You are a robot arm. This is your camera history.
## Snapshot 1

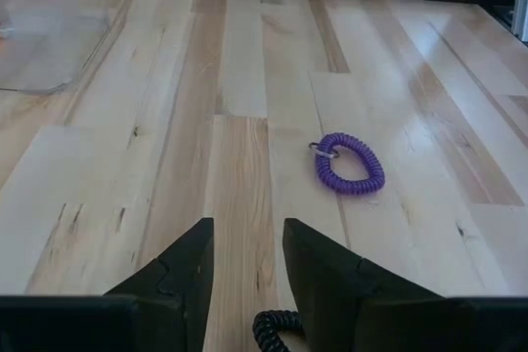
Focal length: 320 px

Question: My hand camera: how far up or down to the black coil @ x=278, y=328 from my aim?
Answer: I'd say 6.2 cm down.

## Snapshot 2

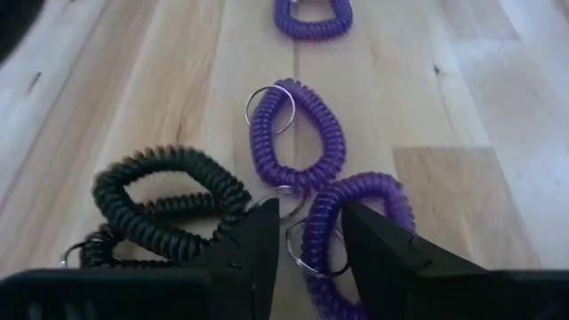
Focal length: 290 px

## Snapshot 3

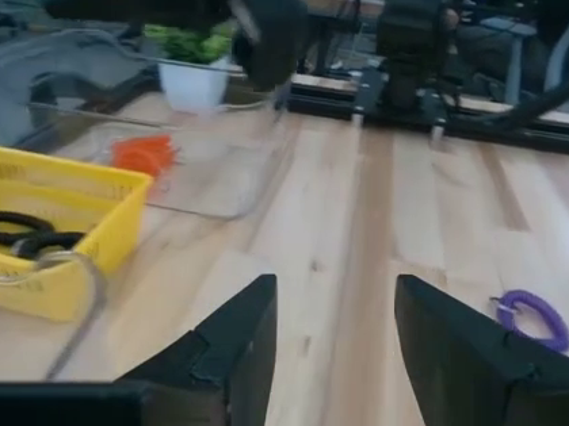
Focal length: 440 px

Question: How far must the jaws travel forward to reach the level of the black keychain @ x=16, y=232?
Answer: Something like 21.6 cm.

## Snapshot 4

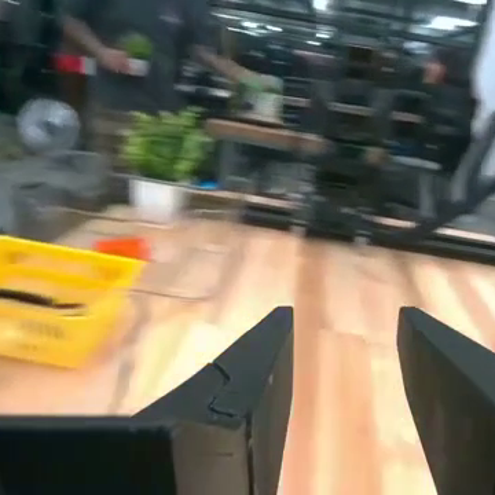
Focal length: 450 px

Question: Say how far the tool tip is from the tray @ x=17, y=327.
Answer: Around 32.0 cm to the tray @ x=17, y=327.

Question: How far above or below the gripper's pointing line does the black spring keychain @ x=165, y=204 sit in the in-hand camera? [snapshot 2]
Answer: Looks like 0.4 cm up.

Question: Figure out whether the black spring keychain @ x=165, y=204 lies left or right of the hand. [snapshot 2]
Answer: For the black spring keychain @ x=165, y=204, it's left.

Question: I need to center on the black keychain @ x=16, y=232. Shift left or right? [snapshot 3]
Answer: Going by the photo, left.

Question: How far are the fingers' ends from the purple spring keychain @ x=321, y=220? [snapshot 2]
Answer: The gap is 0.6 cm.

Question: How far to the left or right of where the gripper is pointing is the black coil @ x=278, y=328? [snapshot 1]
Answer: Something like 1.6 cm to the right.

